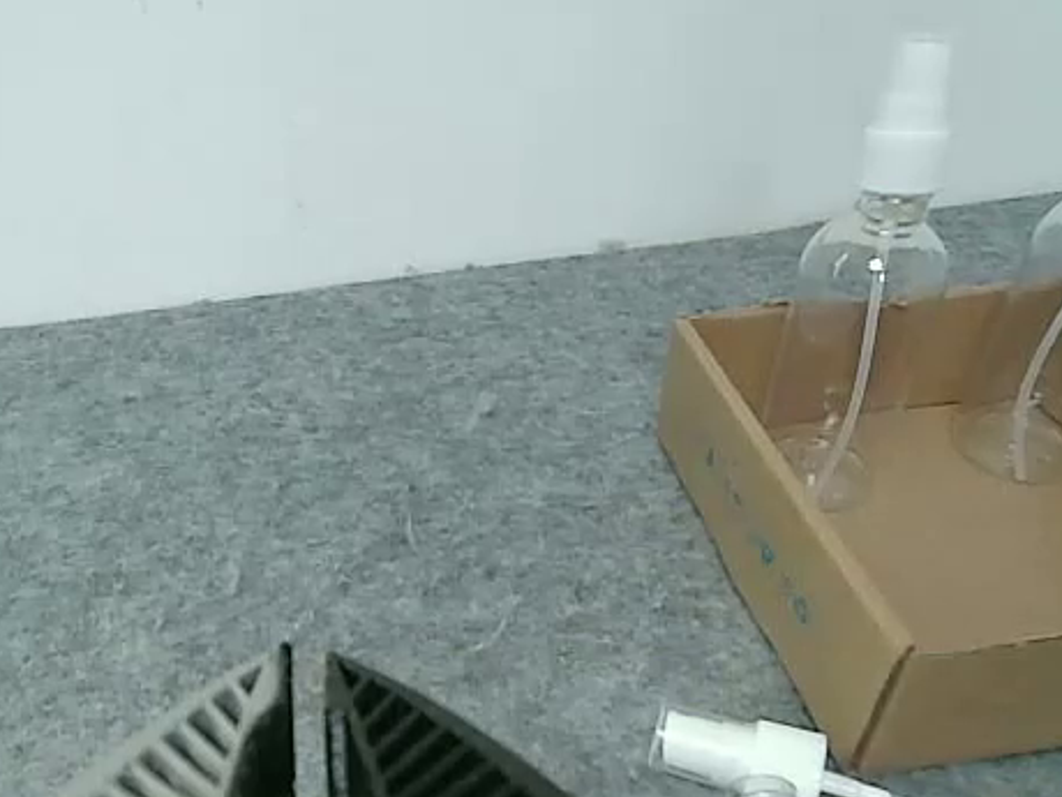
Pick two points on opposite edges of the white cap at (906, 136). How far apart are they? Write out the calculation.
Physical size ≈ 4.5 cm
Opposite edges: (900, 193), (917, 41)
Size in the image = sqrt((917 - 900)^2 + (193 - 41)^2) = 153 px
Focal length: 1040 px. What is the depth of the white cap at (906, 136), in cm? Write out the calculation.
Depth = focal length * physical size / size in the image = 1040 * 4.5 / 153 = 30.6 cm
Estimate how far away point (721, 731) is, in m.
0.335
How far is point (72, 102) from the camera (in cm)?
54.1
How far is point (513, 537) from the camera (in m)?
0.437
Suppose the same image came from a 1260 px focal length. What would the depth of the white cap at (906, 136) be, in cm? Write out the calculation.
Depth = focal length * physical size / size in the image = 1260 * 4.5 / 153 = 37.1 cm
